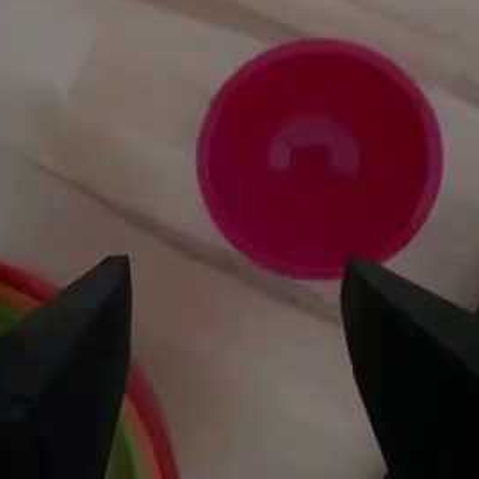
- I need to know whether the pink bowl at <319, 155> is too wide for fingers that open to 20 centimeters. Is it? Return JSON.
- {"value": false}
- Which lateral direction should the pink bowl at <319, 155> be displaced in so that it is horizontally centred in the frame, the camera remaining stationary? Return JSON.
- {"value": "left"}
